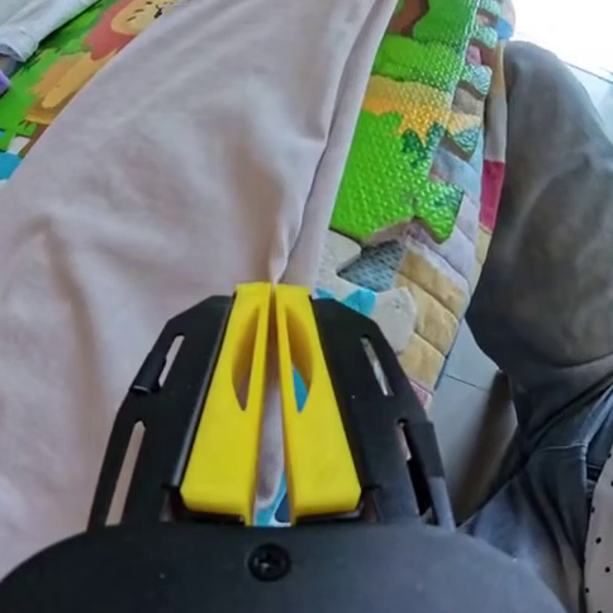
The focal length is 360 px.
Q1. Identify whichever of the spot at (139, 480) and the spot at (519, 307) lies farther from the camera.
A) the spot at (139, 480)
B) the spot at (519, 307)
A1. B

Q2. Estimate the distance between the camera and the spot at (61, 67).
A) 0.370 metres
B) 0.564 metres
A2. A

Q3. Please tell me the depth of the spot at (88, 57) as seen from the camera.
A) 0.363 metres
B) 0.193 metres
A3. A

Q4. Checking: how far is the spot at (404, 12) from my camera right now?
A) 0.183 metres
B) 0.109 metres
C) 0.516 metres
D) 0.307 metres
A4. D

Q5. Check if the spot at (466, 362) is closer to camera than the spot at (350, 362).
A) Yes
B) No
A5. B

